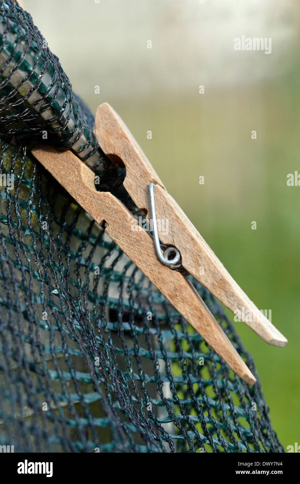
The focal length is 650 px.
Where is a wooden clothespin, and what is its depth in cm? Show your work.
Location: (150, 246)
Edge pixels: (43, 146), (255, 380)
Size in pixels = √((255 - 43)² + (380 - 146)²) = 316 px
Physical size ≈ 7.1 cm
Depth = focal length · physical size / size in pixels = 650 · 7.1 / 316 = 14.6 cm
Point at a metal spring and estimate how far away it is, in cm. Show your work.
Location: (158, 246)
Edge pixels: (148, 184), (184, 275)
Size in pixels = √((184 - 148)² + (275 - 184)²) = 98 px
Physical size ≈ 2.2 cm
Depth = focal length · physical size / size in pixels = 650 · 2.2 / 98 = 14.6 cm
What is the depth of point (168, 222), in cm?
14.6
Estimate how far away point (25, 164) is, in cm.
15.3
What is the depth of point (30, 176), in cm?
15.7
